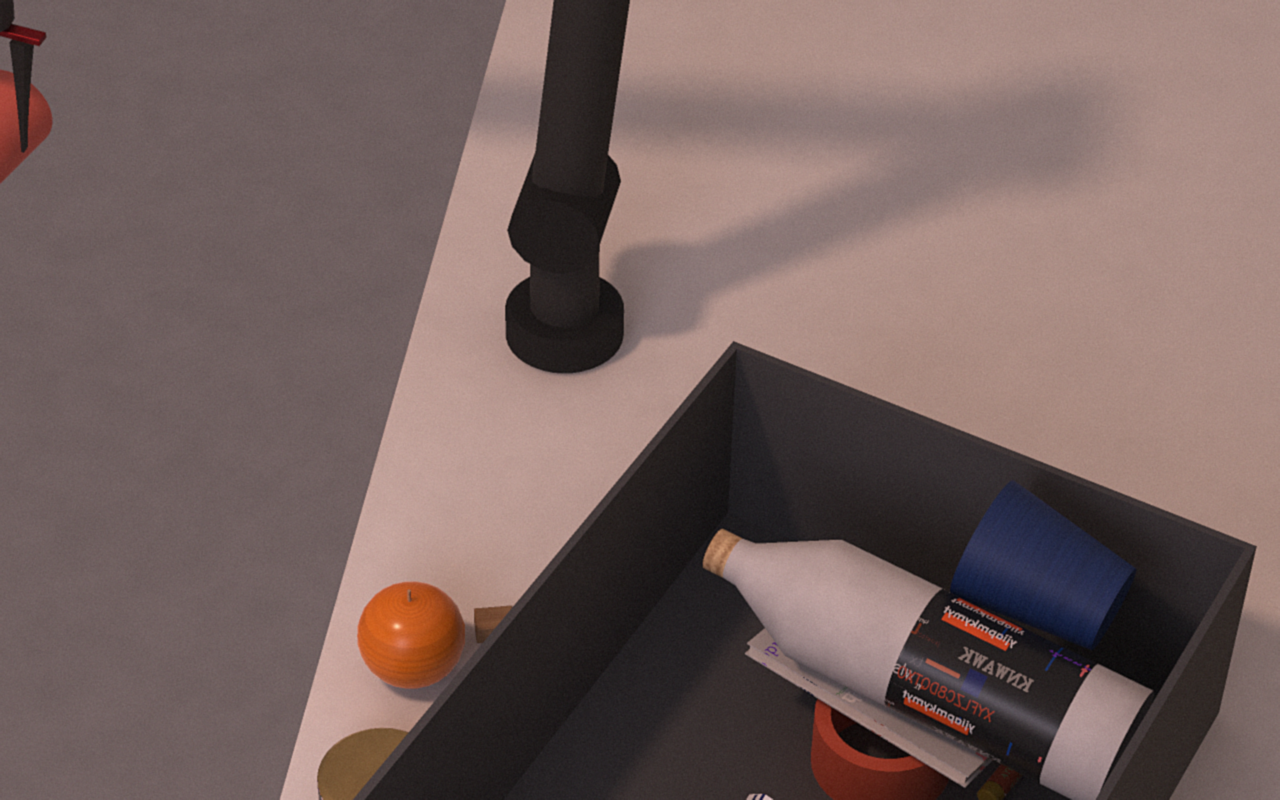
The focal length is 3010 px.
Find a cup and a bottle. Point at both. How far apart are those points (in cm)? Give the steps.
Cup: at (1042, 570), depth ≈ 199.4 cm
Bottle: at (938, 659), depth ≈ 198.1 cm
Gap in the image plane ≈ 9.1 cm
Depth gap = 199.4 - 198.1 = 1.3 cm
Straight-line distance = √(gap in the image plane² + depth gap²) = √(9.1² + 1.3²) = 9.2 cm
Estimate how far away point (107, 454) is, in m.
3.583
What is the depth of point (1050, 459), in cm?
232.4
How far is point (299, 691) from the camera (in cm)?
331.7
